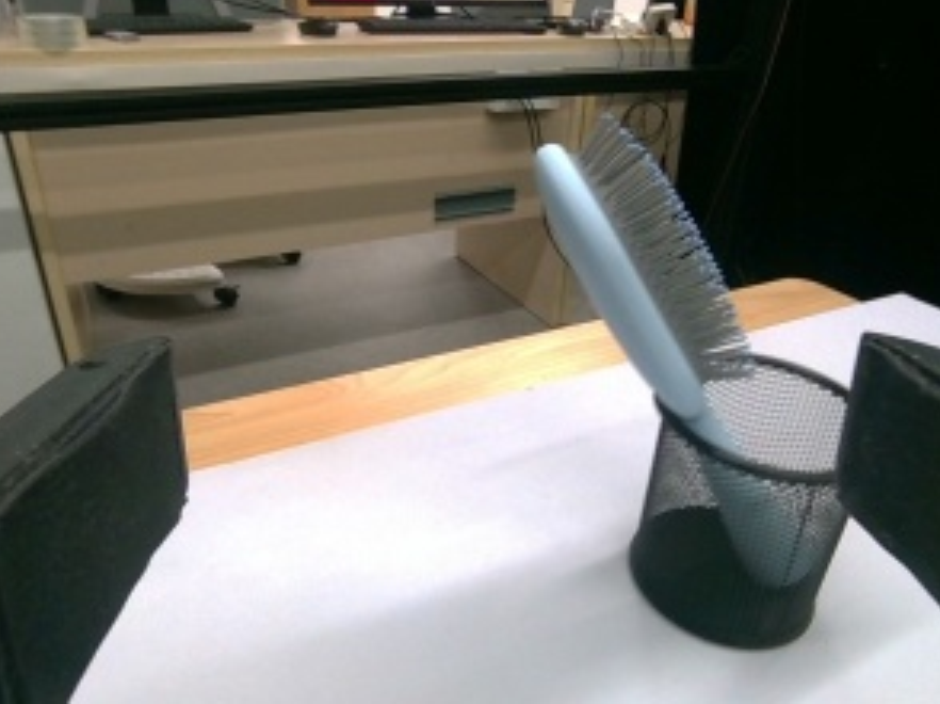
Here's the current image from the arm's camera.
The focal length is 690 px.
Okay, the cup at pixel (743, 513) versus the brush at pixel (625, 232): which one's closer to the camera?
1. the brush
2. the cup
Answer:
1
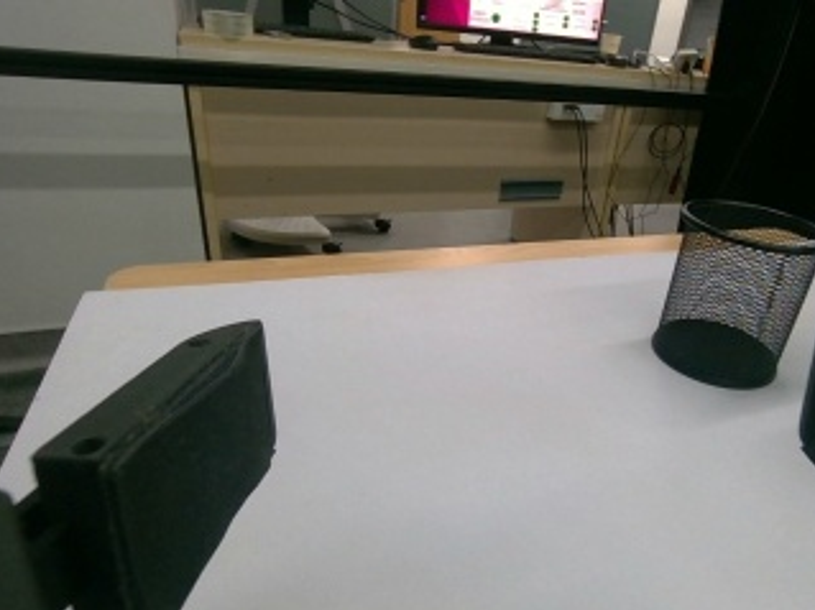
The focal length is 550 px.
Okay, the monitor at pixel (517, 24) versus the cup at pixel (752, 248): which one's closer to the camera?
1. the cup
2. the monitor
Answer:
1
